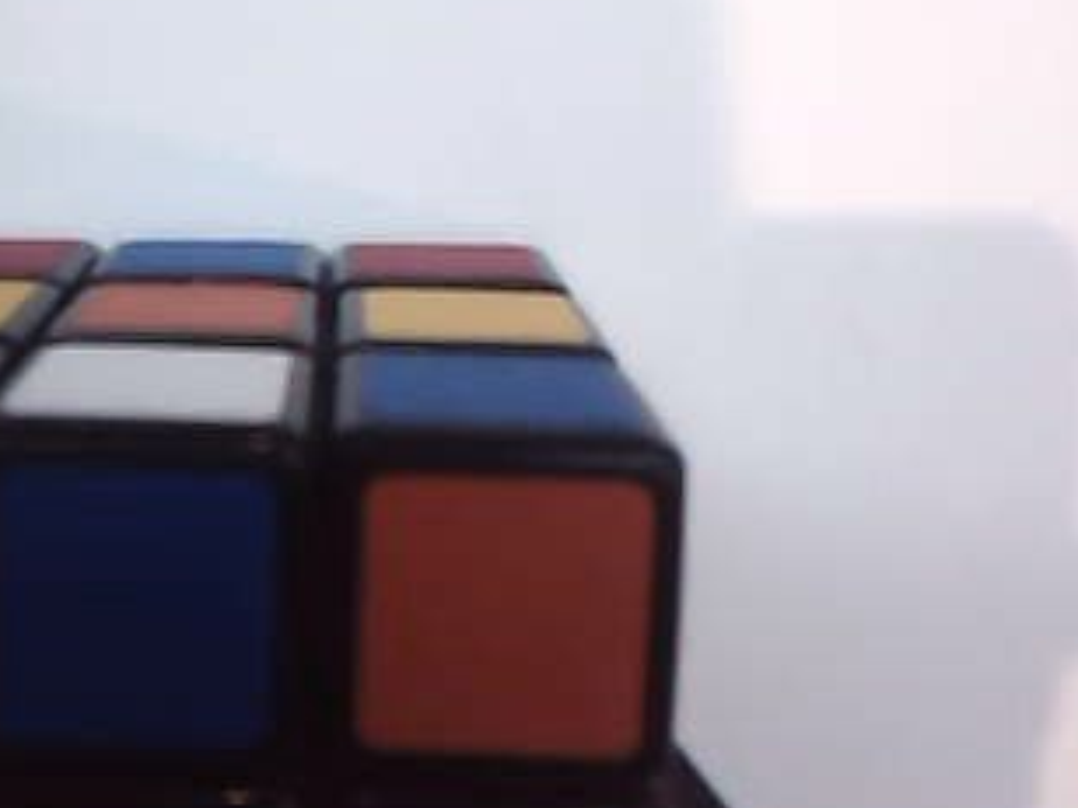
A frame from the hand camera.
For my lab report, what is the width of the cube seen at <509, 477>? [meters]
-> 0.017 m
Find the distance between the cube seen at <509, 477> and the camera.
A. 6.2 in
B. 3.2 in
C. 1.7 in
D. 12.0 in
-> B. 3.2 in
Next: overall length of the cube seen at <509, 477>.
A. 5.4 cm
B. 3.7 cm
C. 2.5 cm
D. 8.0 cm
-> C. 2.5 cm
